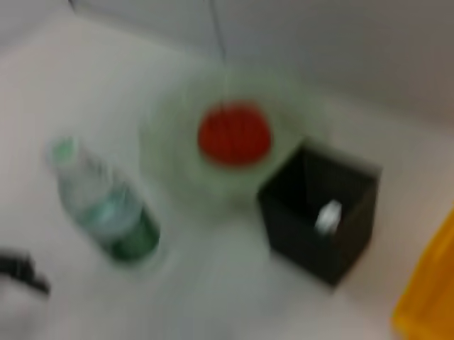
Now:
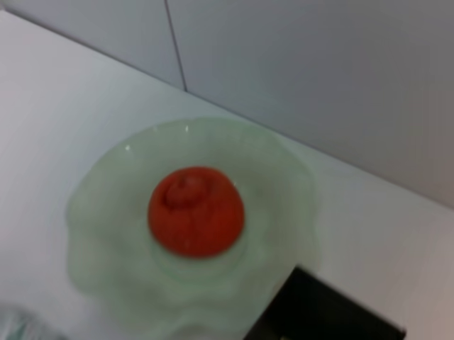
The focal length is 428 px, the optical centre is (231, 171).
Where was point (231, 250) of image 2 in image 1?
[262, 159]
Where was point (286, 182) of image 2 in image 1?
[306, 111]
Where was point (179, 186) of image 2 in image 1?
[221, 109]
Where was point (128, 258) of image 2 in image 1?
[184, 165]
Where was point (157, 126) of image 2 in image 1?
[203, 71]
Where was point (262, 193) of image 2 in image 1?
[286, 119]
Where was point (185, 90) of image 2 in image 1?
[224, 51]
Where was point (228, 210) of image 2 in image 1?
[258, 125]
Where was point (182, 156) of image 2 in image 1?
[223, 94]
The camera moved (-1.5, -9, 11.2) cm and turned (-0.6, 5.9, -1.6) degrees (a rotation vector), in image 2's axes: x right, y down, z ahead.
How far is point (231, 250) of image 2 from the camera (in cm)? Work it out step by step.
Same point in image 1: (262, 159)
Lens distortion: small
Without the rotation = (262, 159) rotated by (0.6, -5.9, 1.6) degrees = (218, 155)
Parallax in y = 155 - 250 = -95 px
Pixels from centre = 155 - 171 = -16 px
Depth = (focal length * move down - pixels from centre * move ahead) / parallax = (428 * (-9) - (-16) * 11.2) / (-95) = (-3852 - (-179.2)) / (-95) = -3672.8 / (-95) = 38.7 cm
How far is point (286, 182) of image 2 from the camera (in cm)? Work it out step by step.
Same point in image 1: (306, 111)
Lens distortion: small
Without the rotation = (306, 111) rotated by (0.6, -5.9, 1.6) degrees = (263, 109)
Parallax in y = 109 - 182 = -73 px
Pixels from centre = 109 - 171 = -62 px
Depth = (focal length * move down - pixels from centre * move ahead) / parallax = (428 * (-9) - (-62) * 11.2) / (-73) = (-3852 - (-694.4)) / (-73) = -3157.6 / (-73) = 43.3 cm
